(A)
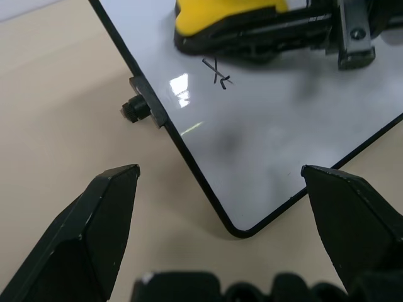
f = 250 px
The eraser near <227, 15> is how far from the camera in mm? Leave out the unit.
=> 129
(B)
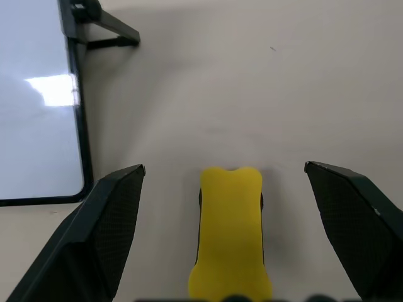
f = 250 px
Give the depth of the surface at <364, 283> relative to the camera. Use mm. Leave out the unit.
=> 68
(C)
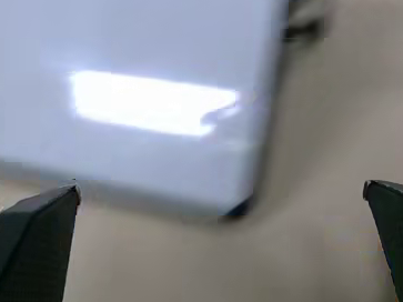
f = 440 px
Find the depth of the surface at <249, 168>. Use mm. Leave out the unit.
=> 188
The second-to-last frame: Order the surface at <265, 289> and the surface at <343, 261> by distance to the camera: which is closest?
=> surface at <343, 261>
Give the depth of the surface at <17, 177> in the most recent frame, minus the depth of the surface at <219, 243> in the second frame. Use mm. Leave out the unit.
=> 106
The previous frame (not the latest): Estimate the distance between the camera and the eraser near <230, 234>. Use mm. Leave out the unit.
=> 113
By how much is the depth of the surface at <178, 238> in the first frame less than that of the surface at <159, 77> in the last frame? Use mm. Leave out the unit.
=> 38
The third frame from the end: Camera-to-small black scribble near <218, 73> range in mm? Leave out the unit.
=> 158
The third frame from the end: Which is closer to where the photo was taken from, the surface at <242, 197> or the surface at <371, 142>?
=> surface at <242, 197>
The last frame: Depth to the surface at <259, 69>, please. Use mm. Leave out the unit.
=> 191
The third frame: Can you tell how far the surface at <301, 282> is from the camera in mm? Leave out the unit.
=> 163
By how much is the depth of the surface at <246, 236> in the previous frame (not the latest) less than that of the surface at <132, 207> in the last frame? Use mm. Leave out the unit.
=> 83
